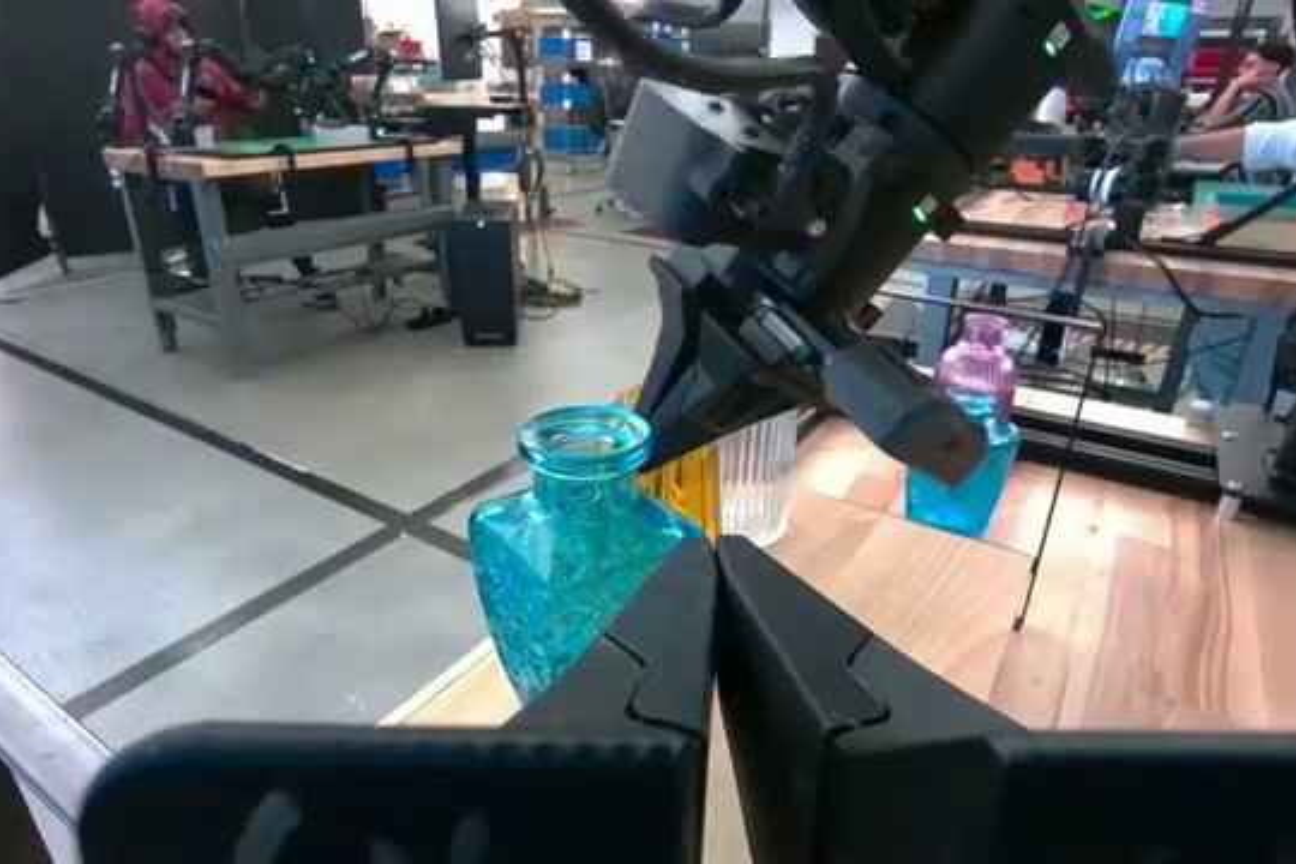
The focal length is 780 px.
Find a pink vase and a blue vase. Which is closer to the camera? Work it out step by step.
Pink vase: pixel (975, 370), depth ≈ 56.0 cm
Blue vase: pixel (577, 538), depth ≈ 25.1 cm
Comparison: 25.1 < 56.0
Closer to the camera: blue vase
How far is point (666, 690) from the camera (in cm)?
6.4
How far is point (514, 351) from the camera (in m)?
3.437
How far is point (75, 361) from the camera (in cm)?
324.6
